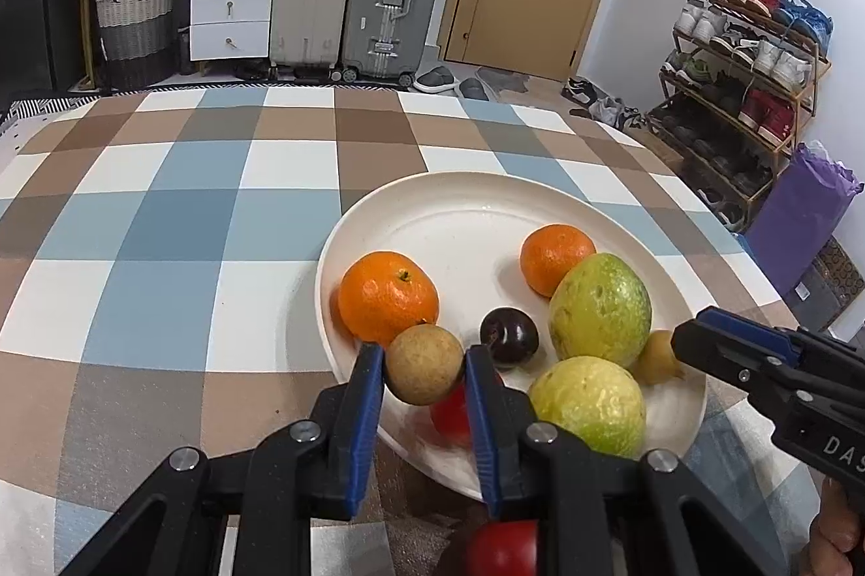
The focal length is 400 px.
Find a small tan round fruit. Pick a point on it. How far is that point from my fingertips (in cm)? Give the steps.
Where the fingertips would meet: pixel (423, 355), depth ≈ 13.1 cm
Small tan round fruit: pixel (425, 355), depth ≈ 12.0 cm
Ahead = object depth - fingertip depth = 12.0 - 13.1 = -1.1 cm
Right of the fingertips ≈ 0.1 cm
Down from the fingertips ≈ -0.3 cm
Distance = √(ahead² + right² + down²) = √((-1.1)² + 0.1² + (-0.3)²) = 1.1 cm
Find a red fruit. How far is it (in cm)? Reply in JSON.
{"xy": [501, 550], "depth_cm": 11.6}
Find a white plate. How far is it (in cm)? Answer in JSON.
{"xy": [461, 226], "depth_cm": 28.1}
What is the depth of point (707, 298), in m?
0.298
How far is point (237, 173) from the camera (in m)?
0.292
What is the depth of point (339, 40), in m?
1.615
